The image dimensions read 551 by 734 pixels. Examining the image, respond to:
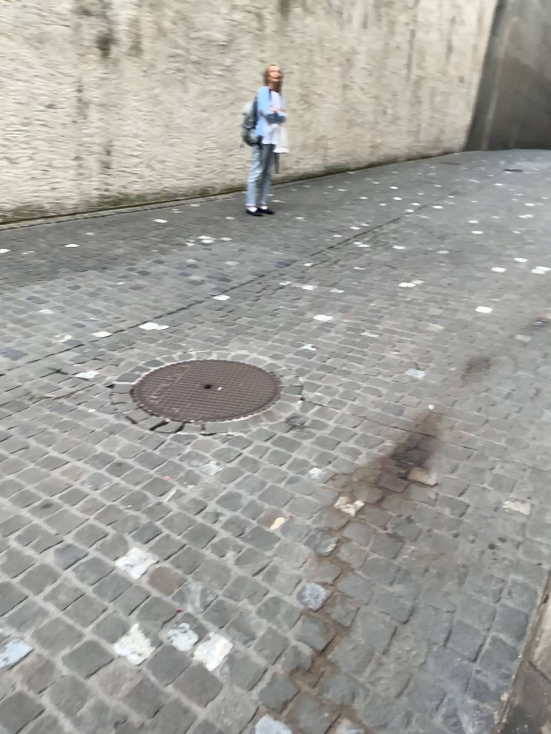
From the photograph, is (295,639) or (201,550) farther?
(201,550)

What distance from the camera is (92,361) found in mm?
3258

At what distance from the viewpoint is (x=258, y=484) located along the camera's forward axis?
2.29 metres

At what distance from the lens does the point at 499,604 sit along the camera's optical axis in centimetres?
181

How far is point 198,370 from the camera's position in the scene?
3186 millimetres

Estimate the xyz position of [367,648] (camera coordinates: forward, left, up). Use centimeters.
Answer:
(167, -25, -79)

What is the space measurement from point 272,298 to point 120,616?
2979 millimetres

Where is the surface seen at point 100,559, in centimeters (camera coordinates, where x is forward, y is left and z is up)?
(186, 53, -61)

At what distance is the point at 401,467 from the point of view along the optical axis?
2428 mm

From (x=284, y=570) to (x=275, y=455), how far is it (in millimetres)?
642

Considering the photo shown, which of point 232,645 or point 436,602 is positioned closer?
point 232,645

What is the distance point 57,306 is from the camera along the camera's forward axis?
397cm

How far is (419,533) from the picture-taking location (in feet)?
6.81

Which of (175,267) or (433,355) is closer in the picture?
(433,355)

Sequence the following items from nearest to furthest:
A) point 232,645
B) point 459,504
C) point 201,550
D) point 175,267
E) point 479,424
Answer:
point 232,645, point 201,550, point 459,504, point 479,424, point 175,267

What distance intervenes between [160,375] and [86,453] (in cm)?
75

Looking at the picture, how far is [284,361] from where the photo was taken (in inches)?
132

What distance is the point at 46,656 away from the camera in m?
1.52

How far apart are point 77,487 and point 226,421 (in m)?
0.75

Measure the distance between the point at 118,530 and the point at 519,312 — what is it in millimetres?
3222

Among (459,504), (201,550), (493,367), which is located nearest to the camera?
(201,550)

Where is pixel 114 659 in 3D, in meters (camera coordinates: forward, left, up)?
(1.54, 0.40, -0.76)

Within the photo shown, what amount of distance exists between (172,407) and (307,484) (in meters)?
0.82
